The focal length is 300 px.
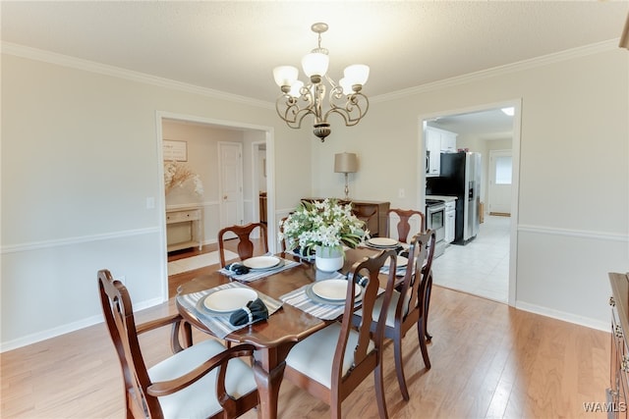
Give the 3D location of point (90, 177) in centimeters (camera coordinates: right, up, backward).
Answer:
(-205, 30, -276)

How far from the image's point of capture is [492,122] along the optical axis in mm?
5875

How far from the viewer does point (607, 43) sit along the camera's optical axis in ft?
7.91

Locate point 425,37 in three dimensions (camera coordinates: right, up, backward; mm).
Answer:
(827, 1287, -2258)

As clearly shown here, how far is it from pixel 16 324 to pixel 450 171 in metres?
6.25

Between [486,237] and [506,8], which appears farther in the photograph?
[486,237]

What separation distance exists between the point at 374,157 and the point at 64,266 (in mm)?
3574

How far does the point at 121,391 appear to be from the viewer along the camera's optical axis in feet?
6.41

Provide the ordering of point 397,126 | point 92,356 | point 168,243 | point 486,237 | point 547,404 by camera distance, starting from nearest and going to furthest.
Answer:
point 547,404
point 92,356
point 397,126
point 168,243
point 486,237

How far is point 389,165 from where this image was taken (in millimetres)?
3984

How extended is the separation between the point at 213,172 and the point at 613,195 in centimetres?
577

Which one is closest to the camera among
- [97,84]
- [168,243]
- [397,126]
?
[97,84]

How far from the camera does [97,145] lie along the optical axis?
279 centimetres

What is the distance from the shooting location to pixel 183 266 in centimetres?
454

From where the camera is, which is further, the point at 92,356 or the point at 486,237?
the point at 486,237

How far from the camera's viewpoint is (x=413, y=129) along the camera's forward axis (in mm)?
3709

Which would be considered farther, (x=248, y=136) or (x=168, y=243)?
(x=248, y=136)

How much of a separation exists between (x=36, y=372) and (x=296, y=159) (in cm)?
353

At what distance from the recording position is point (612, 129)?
247cm

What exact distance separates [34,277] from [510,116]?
6681 mm

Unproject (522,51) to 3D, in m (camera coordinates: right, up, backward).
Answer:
(1.77, 1.35, -2.57)

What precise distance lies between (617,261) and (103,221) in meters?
4.54

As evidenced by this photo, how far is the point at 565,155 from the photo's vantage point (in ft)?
8.80
